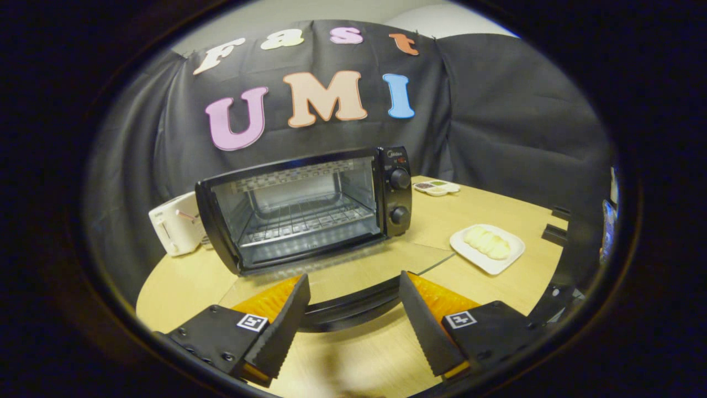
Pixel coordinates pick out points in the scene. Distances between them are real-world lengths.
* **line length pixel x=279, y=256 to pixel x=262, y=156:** 58.4 centimeters
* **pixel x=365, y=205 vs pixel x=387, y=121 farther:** pixel x=387, y=121
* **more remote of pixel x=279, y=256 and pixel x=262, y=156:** pixel x=262, y=156
